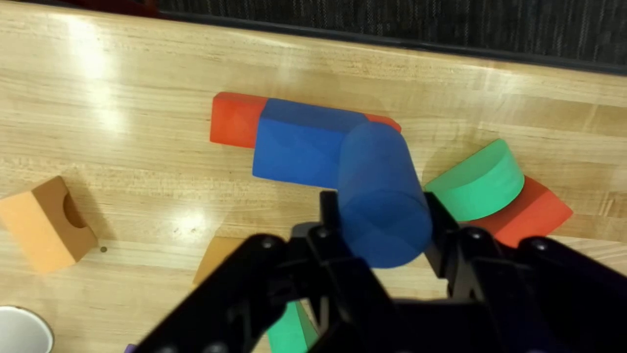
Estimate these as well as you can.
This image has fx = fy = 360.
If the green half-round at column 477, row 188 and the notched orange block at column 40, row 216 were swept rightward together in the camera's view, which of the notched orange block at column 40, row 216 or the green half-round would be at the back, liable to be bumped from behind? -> The notched orange block
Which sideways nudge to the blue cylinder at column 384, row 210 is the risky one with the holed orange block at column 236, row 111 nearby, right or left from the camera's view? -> Left
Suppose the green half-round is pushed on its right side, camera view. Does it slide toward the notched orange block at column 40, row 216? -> Yes
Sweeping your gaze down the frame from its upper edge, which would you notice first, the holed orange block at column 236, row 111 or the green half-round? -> The holed orange block
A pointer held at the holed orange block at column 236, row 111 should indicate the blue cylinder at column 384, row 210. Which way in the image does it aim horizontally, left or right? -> Right
